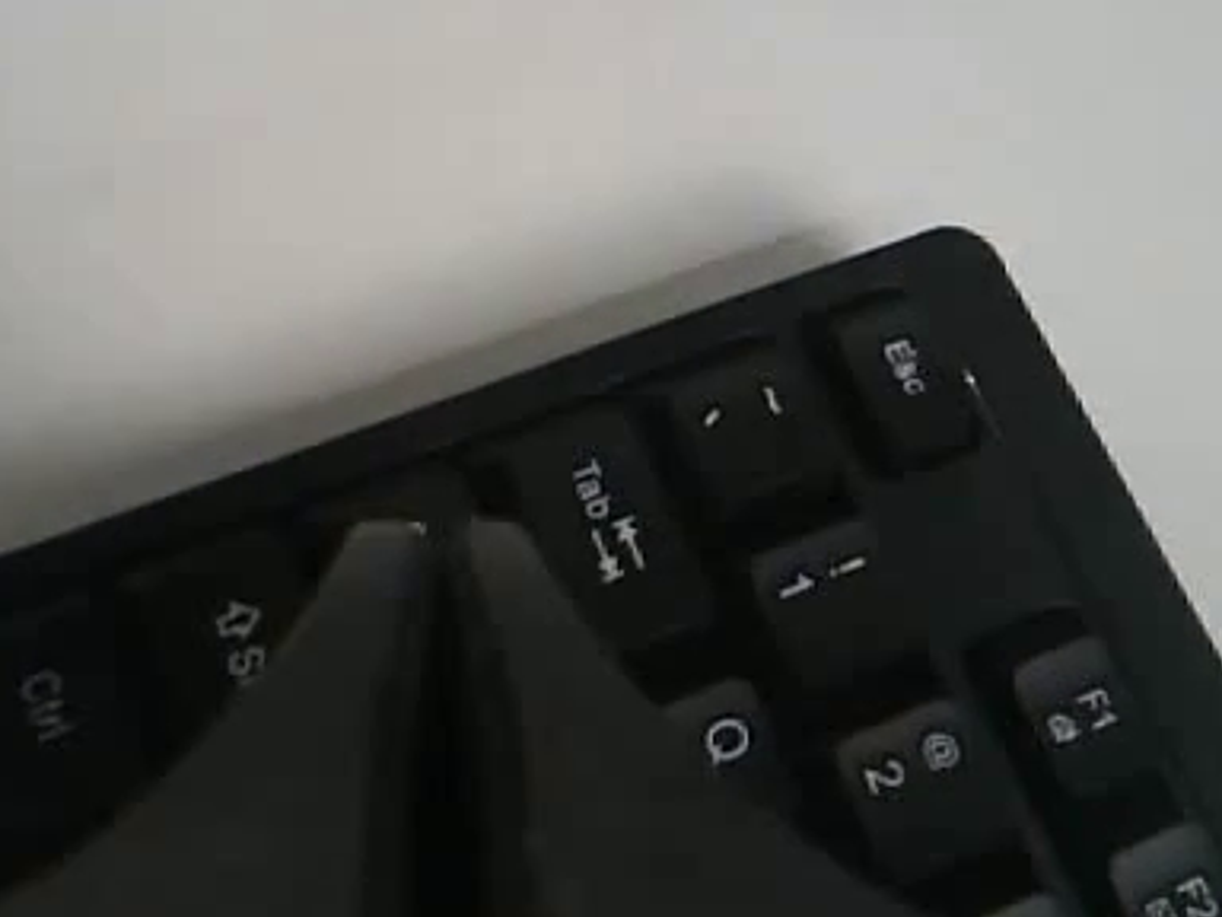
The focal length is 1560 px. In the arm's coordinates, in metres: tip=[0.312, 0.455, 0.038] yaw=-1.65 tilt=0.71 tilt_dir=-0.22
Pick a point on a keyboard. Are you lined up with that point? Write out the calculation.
Keyboard: at (803, 600)
Going straight down, the gripper lands at: (367, 754)
Gap right in the image ≈ 0.042 m
Gap up in the image ≈ 0.014 m
Image right, in the arm's axes = (cos(yaw), sin(yaw)) = (cos(-1.65), sin(-1.65)) = (-0.079, -0.997)
Image up, in the arm's axes = (-sin(yaw), cos(yaw)) = (0.997, -0.079)
Move = gap right × image right + gap up × image up = 0.042 × (-0.079, -0.997) + 0.014 × (0.997, -0.079) = (0.011, -0.043) m
Target = tip + move = (0.312, 0.455) + (0.011, -0.043) = (0.323, 0.412) m
Distance to move = √(0.011² + (-0.043)²) = 0.044 m
Lined up (within 0.02 m)? 0.044 ≥ 0.02, so no
